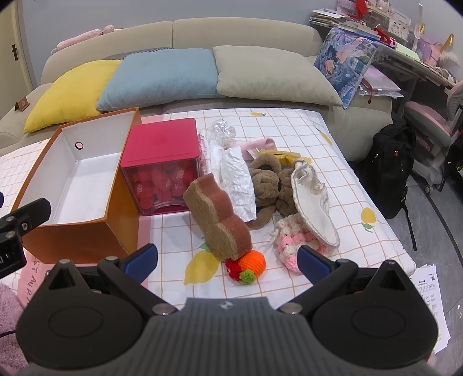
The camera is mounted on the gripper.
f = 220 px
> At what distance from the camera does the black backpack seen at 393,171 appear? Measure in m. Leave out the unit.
0.727
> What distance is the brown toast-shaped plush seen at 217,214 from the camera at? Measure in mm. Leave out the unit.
275
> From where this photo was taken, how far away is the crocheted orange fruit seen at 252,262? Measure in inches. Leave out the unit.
11.1
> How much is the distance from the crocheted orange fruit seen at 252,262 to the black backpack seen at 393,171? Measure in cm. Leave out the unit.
83.1
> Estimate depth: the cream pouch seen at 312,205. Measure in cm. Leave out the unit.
31.5
